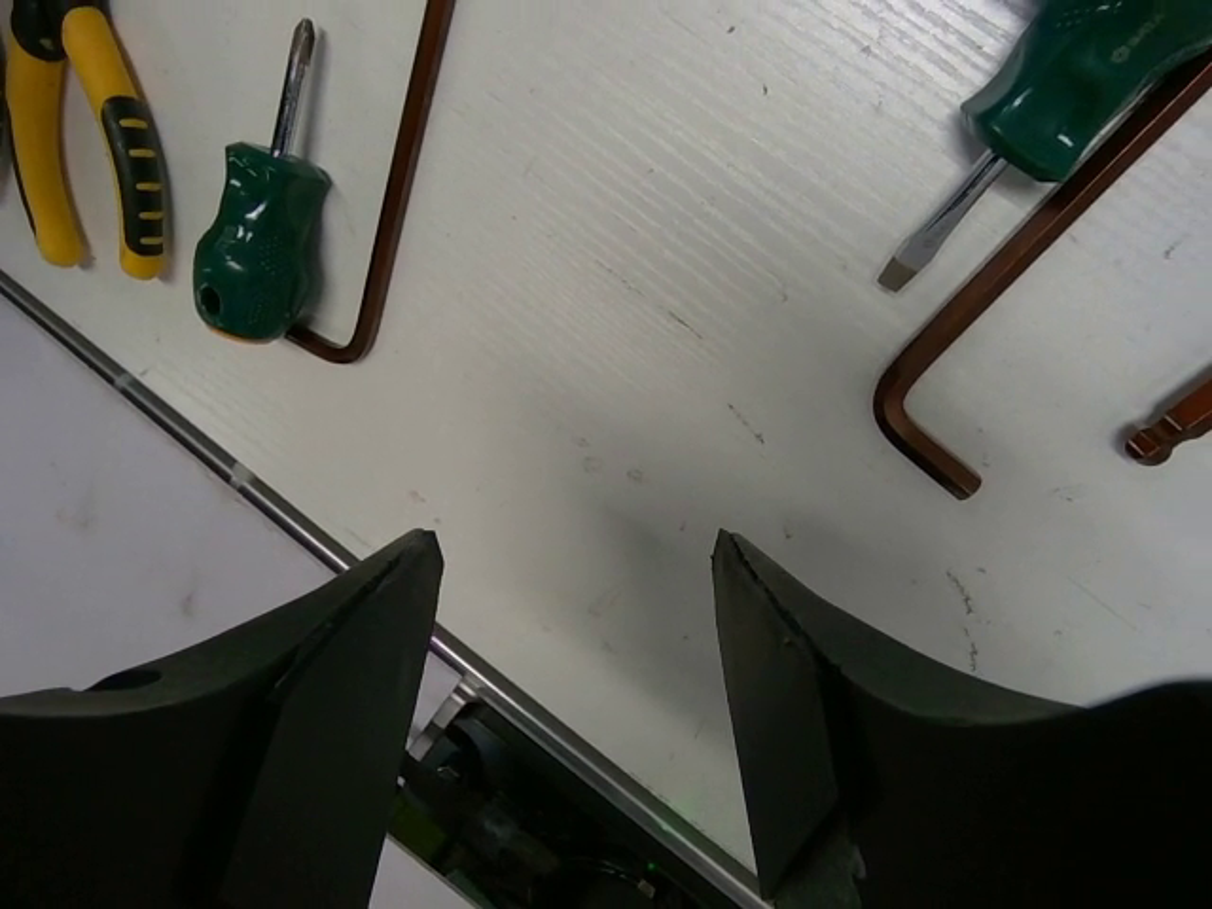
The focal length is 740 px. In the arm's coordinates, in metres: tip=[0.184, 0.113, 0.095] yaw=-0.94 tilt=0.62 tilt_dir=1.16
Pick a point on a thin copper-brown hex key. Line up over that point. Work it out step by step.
Thin copper-brown hex key: at (1171, 99)
Where the gripper would land: (683, 425)
Error right in the picture ≈ 0.105 m
Error up in the picture ≈ 0.087 m
Picture right, in the arm's axes = (cos(yaw), sin(yaw)) = (cos(-0.94), sin(-0.94)) = (0.590, -0.808)
Picture up, in the arm's axes = (-sin(yaw), cos(yaw)) = (0.808, 0.590)
Move = error right × picture right + error up × picture up = 0.105 × (0.590, -0.808) + 0.087 × (0.808, 0.590) = (0.132, -0.034) m
Goal = tip + move = (0.184, 0.113) + (0.132, -0.034) = (0.316, 0.079) m
Distance to move = √(0.132² + (-0.034)²) = 0.136 m
Lined up to begin with (within 0.02 m)? 0.136 ≥ 0.02, so no
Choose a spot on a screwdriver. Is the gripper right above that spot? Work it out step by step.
Screwdriver: at (1087, 57)
Where the gripper would land: (683, 425)
Error right in the picture ≈ 0.084 m
Error up in the picture ≈ 0.092 m
Picture right, in the arm's axes = (cos(yaw), sin(yaw)) = (cos(-0.94), sin(-0.94)) = (0.590, -0.808)
Picture up, in the arm's axes = (-sin(yaw), cos(yaw)) = (0.808, 0.590)
Move = error right × picture right + error up × picture up = 0.084 × (0.590, -0.808) + 0.092 × (0.808, 0.590) = (0.124, -0.014) m
Goal = tip + move = (0.184, 0.113) + (0.124, -0.014) = (0.308, 0.099) m
Distance to move = √(0.124² + (-0.014)²) = 0.125 m
Lined up (within 0.02 m)? 0.125 ≥ 0.02, so no
